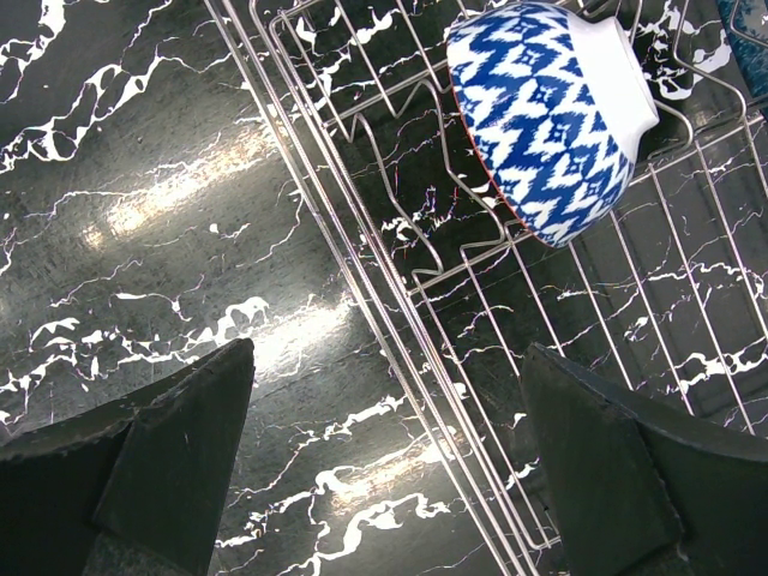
### The blue-and-white zigzag-patterned ceramic bowl at 553,95 would fall on which page of a book spread, right or left, if the image is printed as-is?
Right

### The blue-and-white zigzag-patterned ceramic bowl at 553,95 gets reached by a sideways scan starting at the image centre if the scan goes which way, left or right?
Right

